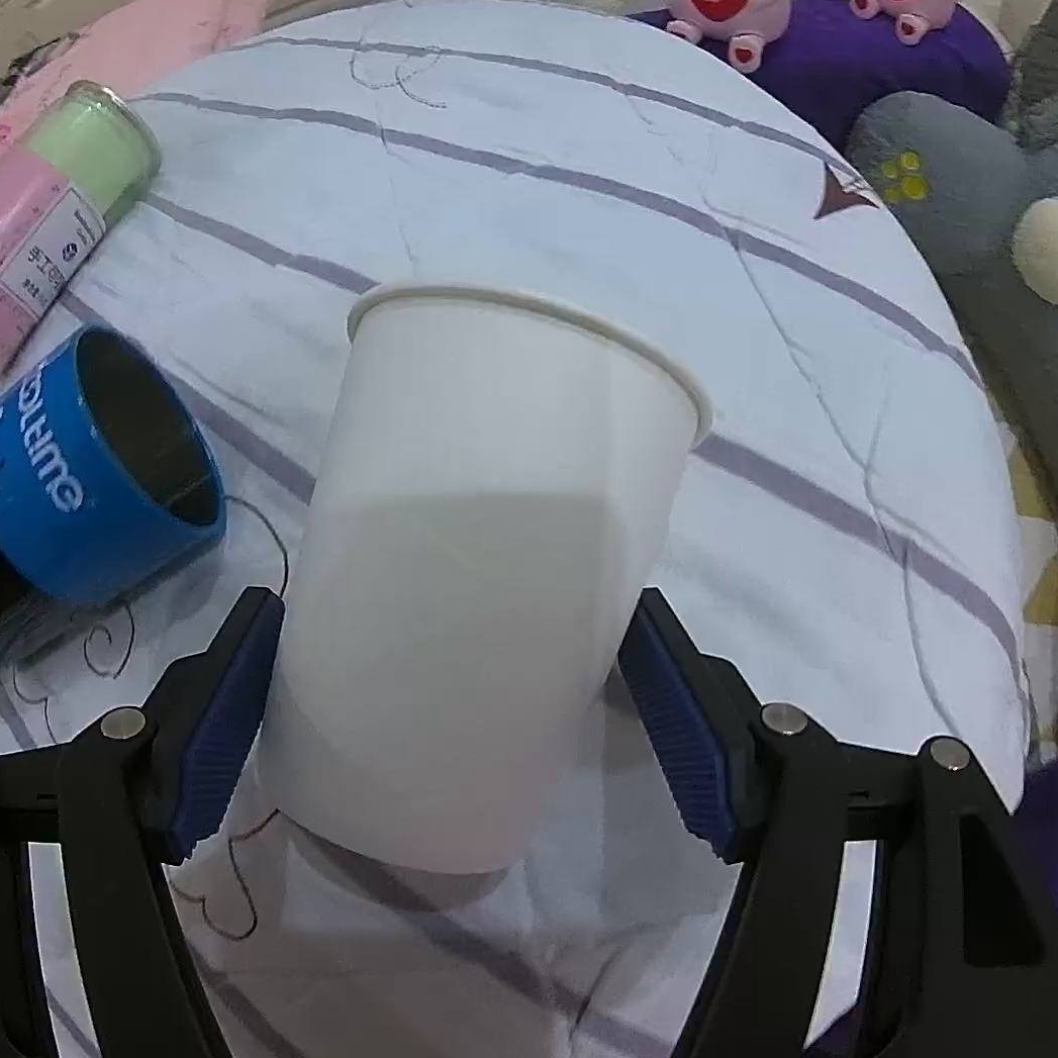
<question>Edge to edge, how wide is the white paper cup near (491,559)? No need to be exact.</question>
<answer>The white paper cup near (491,559): about 0.05 metres.</answer>
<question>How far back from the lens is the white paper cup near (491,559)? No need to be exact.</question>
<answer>0.08 metres from the camera.</answer>
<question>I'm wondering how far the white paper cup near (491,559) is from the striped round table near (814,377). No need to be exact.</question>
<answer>About 0.11 metres, straight-line.</answer>
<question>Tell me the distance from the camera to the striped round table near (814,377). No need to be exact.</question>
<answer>Its depth is about 0.14 metres.</answer>
